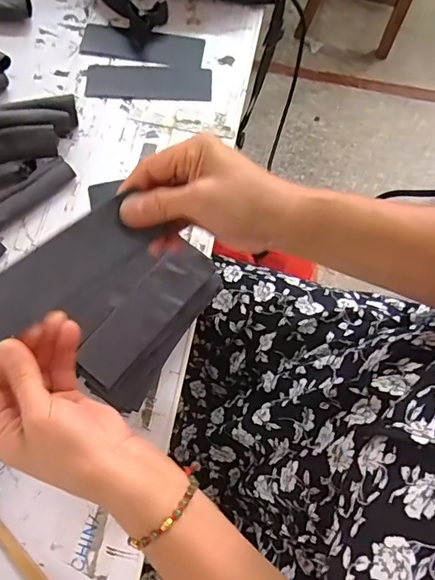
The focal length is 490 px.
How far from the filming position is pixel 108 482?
0.291 meters

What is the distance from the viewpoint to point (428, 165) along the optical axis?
1.557 meters

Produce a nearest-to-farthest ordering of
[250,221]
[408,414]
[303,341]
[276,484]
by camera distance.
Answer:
[408,414]
[250,221]
[276,484]
[303,341]

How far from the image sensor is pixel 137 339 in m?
0.438

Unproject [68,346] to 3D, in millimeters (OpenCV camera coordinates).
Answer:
(-107, 41, 336)

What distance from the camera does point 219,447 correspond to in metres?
0.530

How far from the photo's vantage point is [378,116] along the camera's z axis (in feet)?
5.237

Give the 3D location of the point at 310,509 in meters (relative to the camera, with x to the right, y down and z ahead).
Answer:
(0.072, 0.173, 0.378)

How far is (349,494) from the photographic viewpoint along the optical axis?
31.1cm

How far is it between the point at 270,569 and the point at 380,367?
18.1 cm

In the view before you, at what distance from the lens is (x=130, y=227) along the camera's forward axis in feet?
1.182

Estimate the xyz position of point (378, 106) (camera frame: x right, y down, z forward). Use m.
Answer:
(0.479, -0.550, 1.608)

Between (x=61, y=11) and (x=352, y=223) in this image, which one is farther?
(x=61, y=11)

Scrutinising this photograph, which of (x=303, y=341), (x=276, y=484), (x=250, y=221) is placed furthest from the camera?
(x=303, y=341)

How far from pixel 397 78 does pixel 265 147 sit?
493 mm

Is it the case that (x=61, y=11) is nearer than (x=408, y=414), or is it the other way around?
(x=408, y=414)

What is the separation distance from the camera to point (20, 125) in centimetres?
51.5

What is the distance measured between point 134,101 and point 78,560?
500 mm

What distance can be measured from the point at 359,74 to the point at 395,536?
1625 millimetres

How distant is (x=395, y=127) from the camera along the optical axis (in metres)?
1.585

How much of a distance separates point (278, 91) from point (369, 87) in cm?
29.8

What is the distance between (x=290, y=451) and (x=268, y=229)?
21.3cm
